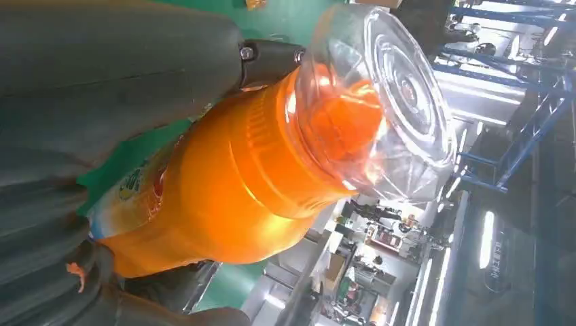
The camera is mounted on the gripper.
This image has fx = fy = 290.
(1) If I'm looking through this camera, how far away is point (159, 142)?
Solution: Roughly 33.4 centimeters.
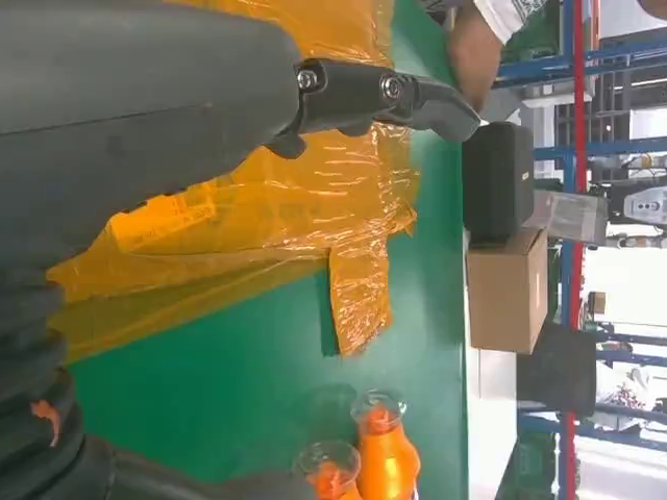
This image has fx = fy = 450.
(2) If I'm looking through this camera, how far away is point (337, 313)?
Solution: Roughly 45.7 centimeters.
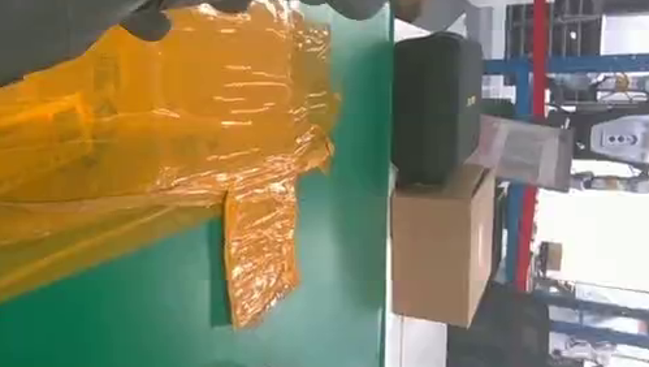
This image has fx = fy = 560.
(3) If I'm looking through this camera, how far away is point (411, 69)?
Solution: Roughly 84.3 centimeters.
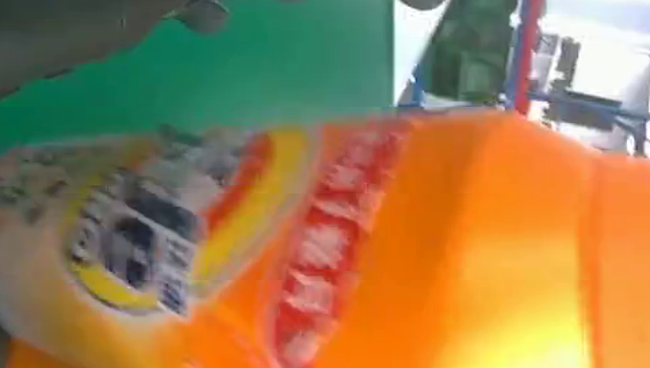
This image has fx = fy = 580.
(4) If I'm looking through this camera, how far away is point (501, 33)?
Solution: Roughly 267.0 centimeters.
